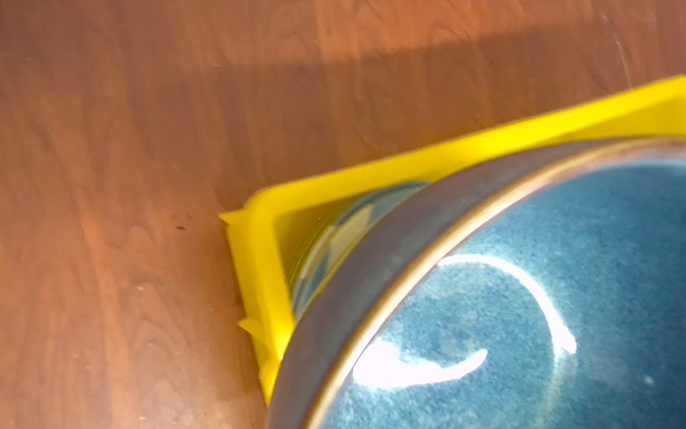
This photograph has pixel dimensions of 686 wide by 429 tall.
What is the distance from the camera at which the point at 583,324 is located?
6.25 inches

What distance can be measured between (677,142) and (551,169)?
0.087ft

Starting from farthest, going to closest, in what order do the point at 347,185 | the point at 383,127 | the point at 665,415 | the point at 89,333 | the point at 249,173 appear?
the point at 383,127 > the point at 249,173 > the point at 89,333 > the point at 347,185 > the point at 665,415

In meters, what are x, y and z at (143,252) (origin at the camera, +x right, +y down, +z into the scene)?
(-0.126, 0.022, 0.281)

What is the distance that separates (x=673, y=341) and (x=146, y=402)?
26.6cm

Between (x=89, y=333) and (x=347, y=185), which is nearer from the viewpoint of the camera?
(x=347, y=185)

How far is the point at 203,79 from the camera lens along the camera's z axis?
0.301 metres

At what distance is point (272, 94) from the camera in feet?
1.070

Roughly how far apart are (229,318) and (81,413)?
4.00 inches

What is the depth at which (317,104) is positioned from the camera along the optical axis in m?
0.345

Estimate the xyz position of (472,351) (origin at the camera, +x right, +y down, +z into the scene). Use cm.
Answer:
(4.0, 4.1, 15.8)

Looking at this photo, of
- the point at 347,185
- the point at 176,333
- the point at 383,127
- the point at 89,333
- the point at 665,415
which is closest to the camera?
the point at 665,415

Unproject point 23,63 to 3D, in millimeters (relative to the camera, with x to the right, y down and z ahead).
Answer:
(-185, -81, 247)

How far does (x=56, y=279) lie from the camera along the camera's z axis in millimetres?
256

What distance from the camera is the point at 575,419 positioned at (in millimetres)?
162

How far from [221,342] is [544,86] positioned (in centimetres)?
36.5

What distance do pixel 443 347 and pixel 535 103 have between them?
36.1 centimetres

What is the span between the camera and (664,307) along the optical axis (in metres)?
0.143

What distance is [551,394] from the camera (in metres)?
0.165

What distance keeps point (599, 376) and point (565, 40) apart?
0.402 m

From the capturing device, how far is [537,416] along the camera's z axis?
16.5cm

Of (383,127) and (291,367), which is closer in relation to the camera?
(291,367)

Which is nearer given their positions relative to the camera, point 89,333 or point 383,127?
point 89,333
